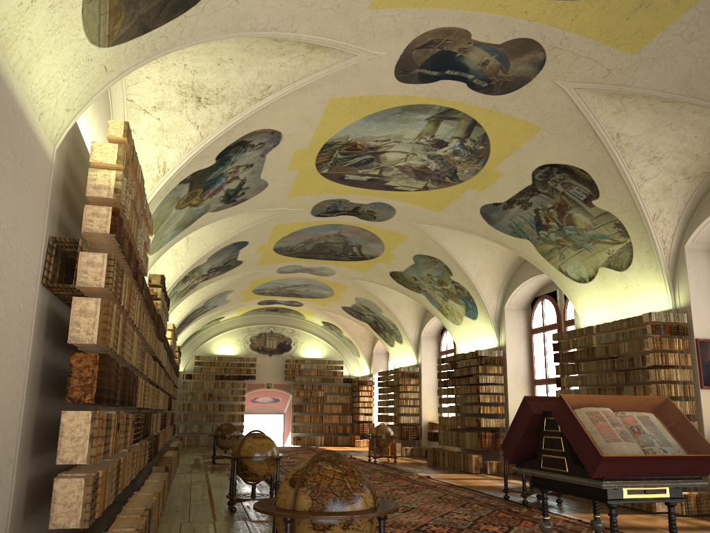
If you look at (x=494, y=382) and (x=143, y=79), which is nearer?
(x=143, y=79)

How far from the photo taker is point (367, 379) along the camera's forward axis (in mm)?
34623

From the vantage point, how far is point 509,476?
18.4 metres

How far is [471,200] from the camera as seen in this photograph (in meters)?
15.6

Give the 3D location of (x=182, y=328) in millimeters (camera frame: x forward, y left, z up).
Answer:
(28005, 7849, -2267)

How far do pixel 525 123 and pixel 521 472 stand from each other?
24.3ft

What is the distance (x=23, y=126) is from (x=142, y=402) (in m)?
6.84

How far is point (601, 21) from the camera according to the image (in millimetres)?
8949

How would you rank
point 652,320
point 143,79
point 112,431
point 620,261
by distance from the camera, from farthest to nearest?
point 620,261
point 652,320
point 143,79
point 112,431

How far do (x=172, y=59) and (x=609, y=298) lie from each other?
11.1 m

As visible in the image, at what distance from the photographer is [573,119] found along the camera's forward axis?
11.4 m

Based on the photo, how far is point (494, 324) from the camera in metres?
20.4

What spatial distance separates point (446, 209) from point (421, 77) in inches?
248

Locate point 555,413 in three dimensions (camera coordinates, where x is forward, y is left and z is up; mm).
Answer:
(6073, -1976, -1327)

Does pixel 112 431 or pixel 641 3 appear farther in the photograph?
pixel 641 3

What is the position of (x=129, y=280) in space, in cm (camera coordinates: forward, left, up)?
(761, 279, -2)

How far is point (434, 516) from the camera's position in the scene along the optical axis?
35.3ft

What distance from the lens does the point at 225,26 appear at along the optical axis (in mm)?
7352

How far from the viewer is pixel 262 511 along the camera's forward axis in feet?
16.5

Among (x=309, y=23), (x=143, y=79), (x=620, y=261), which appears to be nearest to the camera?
(x=309, y=23)

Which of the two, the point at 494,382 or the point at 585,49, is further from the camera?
the point at 494,382

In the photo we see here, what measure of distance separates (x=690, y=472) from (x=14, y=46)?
6.64 metres

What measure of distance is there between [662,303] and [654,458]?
28.8 ft
